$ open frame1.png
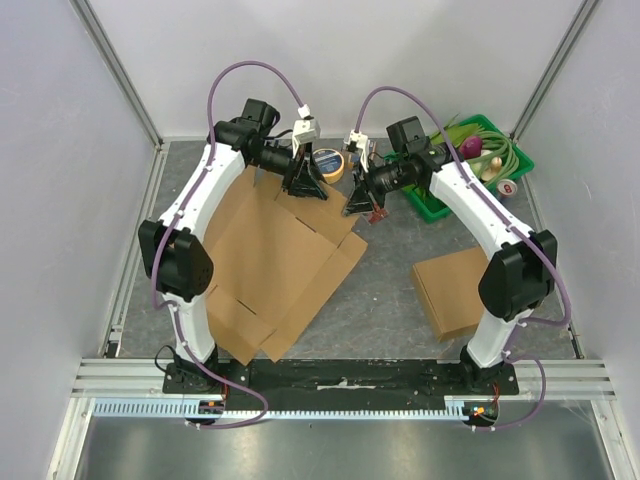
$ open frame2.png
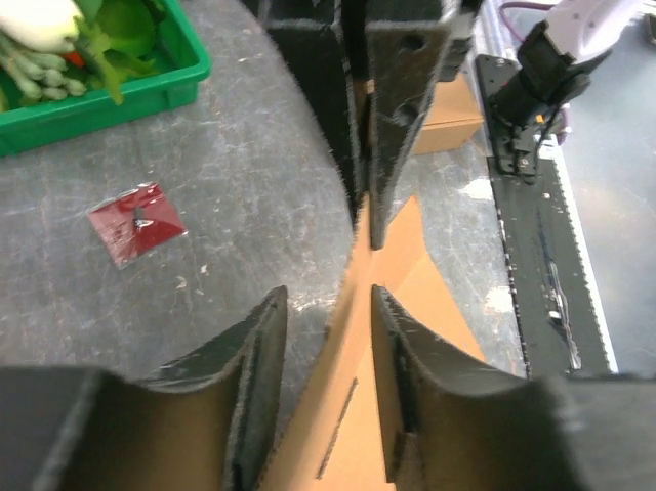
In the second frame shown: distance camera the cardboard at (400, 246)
26.1 centimetres
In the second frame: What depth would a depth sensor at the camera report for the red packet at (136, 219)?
38.7 centimetres
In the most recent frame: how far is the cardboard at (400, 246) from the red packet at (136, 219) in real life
26.7 centimetres
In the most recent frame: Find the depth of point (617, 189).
58.5 centimetres
